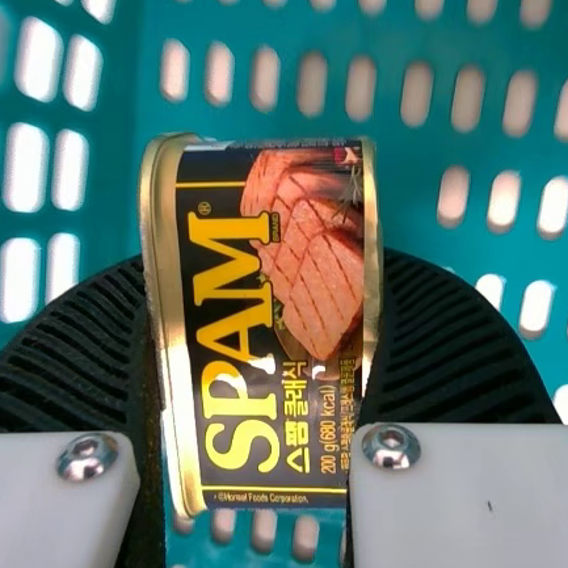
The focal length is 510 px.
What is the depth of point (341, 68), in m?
0.188
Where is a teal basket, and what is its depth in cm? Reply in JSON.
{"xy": [538, 88], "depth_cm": 18.0}
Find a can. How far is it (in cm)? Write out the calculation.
Location: (261, 231)
Endpoints: (255, 143), (274, 507)
Apparent span = sqrt((274 - 255)^2 + (507 - 143)^2) = 364 px
Actual span: about 8.1 cm
Depth = focal length * actual span / apparent span = 510 * 8.1 / 364 = 11.3 cm
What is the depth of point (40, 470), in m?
0.064
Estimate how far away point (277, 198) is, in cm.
10.3
